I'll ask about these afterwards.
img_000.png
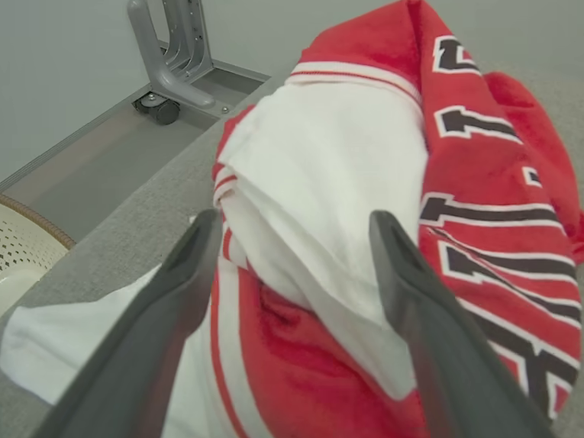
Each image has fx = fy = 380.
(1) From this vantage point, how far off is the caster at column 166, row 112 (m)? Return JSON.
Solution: {"value_m": 0.859}
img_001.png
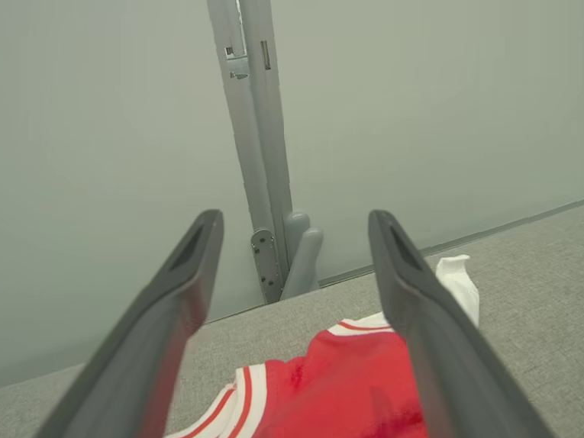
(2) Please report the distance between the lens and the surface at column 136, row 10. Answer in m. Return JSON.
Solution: {"value_m": 0.373}
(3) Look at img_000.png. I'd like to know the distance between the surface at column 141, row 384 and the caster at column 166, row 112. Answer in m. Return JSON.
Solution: {"value_m": 0.885}
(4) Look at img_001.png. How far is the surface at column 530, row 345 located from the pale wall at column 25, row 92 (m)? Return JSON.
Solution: {"value_m": 0.507}
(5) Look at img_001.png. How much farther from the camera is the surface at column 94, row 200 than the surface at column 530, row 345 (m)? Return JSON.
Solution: {"value_m": 0.232}
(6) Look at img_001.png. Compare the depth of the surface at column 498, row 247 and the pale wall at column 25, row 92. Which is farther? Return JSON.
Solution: {"value": "pale wall at column 25, row 92"}
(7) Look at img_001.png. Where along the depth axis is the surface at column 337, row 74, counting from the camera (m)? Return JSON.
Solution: {"value_m": 0.486}
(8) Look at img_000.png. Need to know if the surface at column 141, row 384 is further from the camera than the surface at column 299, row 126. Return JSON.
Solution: {"value": false}
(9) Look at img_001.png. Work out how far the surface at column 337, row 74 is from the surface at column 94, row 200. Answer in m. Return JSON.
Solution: {"value_m": 0.356}
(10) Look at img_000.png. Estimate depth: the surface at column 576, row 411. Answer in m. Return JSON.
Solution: {"value_m": 0.135}
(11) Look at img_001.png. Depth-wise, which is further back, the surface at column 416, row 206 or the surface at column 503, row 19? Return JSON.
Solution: {"value": "surface at column 416, row 206"}
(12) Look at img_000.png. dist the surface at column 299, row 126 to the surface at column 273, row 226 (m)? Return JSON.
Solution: {"value_m": 0.042}
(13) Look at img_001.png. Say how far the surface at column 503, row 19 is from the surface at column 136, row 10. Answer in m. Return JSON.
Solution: {"value_m": 0.480}
